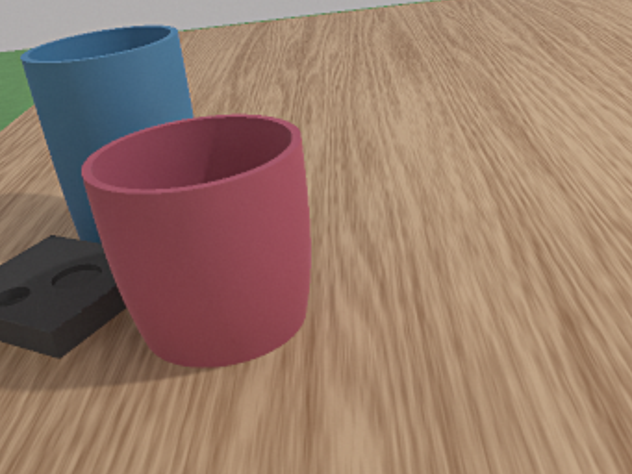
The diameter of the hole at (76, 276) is 2.4cm.
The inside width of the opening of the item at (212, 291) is 7.8cm.
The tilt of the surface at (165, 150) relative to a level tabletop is 90 degrees.
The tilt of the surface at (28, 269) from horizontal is 0 degrees.
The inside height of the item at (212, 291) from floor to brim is 7.5cm.
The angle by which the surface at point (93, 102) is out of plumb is 0 degrees.
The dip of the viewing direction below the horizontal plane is 26 degrees.
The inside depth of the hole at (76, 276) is 0.3cm.
